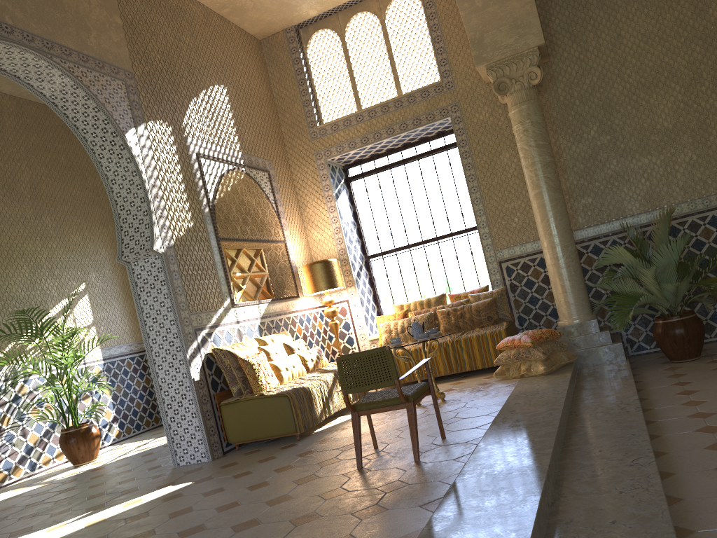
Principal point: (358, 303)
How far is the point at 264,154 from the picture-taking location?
500 inches

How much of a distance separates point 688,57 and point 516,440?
8.40 meters

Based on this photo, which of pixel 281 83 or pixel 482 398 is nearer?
pixel 482 398

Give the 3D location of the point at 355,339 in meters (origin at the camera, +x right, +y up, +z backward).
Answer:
(-0.07, -0.77, -13.43)

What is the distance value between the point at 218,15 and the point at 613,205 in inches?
333

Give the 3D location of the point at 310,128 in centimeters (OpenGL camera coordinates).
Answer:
(-104, 380, -1345)

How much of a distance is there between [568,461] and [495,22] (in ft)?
26.6

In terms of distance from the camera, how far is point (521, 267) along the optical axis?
39.5ft

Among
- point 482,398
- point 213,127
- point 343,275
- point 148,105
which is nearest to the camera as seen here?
point 482,398

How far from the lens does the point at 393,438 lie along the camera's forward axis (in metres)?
7.63

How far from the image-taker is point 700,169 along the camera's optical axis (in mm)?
10834

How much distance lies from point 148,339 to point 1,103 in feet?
25.3

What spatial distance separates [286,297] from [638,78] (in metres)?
7.59

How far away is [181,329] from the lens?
897cm

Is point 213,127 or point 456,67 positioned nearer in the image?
point 213,127

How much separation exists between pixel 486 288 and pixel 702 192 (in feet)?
13.5

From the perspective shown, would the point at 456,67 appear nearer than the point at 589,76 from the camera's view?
No

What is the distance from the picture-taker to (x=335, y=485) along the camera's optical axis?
609cm

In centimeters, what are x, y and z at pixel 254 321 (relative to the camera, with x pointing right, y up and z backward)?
(-183, -31, -1091)

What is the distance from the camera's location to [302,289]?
507 inches

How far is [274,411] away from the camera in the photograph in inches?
352

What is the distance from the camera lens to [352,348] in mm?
13472

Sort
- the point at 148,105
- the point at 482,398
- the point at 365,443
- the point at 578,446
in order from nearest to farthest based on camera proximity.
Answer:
1. the point at 578,446
2. the point at 365,443
3. the point at 482,398
4. the point at 148,105
